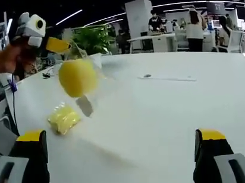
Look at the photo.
Depth of the potted green plant at (91, 40) from the viewer, in mm?
Answer:
Around 765 millimeters.
how far away is the large white table at (191, 115) from the camera in this shot
In mm, please.
Answer:
Around 310 millimeters.
If I'm looking through this camera, how far away is point (215, 139), in mm?
Answer:
Around 75 millimeters.
Range to the round yellow silicone block at (78, 77), in mm?
Answer:
Around 209 millimeters.
Between point (206, 95) and point (146, 26), which is at greater depth?
Answer:
Point (146, 26).
Which sits further from the lens, point (113, 89) or point (73, 120)?
Answer:
Point (113, 89).
point (133, 76) further than 1000 millimeters from cam
Answer:
Nope.
Report the point-to-point distance between the large white table at (191, 115) and the round yellow silicone block at (78, 77). In mm, please.
Answer:
Around 304 millimeters.
